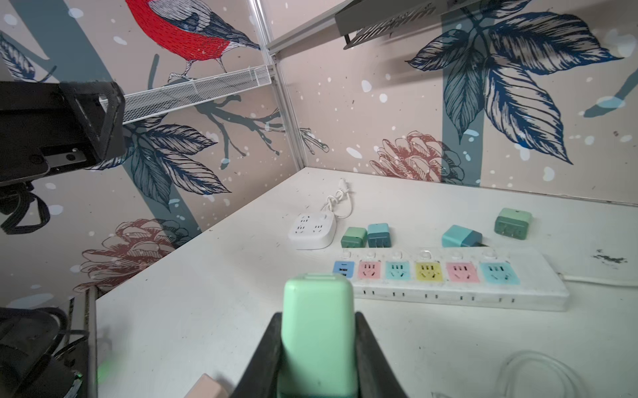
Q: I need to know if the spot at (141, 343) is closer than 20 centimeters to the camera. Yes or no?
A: No.
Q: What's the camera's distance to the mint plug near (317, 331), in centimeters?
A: Its depth is about 8 centimeters.
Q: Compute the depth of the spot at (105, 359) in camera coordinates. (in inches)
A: About 15 inches from the camera.
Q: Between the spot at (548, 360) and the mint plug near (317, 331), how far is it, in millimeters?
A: 309 millimeters
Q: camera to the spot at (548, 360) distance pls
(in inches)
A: Its depth is about 9 inches.
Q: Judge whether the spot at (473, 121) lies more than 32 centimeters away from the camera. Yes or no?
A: Yes.
